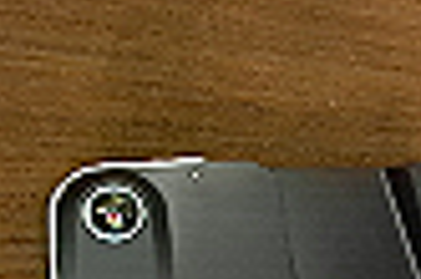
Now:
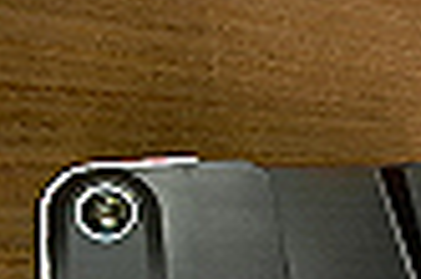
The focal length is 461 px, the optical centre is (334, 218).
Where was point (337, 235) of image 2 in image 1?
[342, 235]
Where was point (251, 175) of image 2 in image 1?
[256, 175]
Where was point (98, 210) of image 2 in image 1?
[107, 210]
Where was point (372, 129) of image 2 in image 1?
[377, 128]
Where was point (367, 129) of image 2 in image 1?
[372, 128]
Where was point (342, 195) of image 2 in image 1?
[347, 195]
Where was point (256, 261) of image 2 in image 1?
[261, 261]
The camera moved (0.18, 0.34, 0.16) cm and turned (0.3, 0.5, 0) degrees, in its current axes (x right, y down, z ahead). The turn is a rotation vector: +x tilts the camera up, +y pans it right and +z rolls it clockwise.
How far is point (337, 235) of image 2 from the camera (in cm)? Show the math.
Same point in image 1: (342, 235)
Lens distortion: small
Corrected for the turn = (342, 235) rotated by (-0.3, -0.5, 0) degrees = (338, 237)
Shift in y = 237 - 235 = 2 px, too small to triangulate
Depth by eye ≈ 59.2 cm
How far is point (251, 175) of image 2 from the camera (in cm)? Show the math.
Same point in image 1: (256, 175)
Lens distortion: small
Corrected for the turn = (256, 175) rotated by (-0.3, -0.5, 0) degrees = (252, 177)
Shift in y = 177 - 175 = 2 px, too small to triangulate
Depth by eye ≈ 52.8 cm
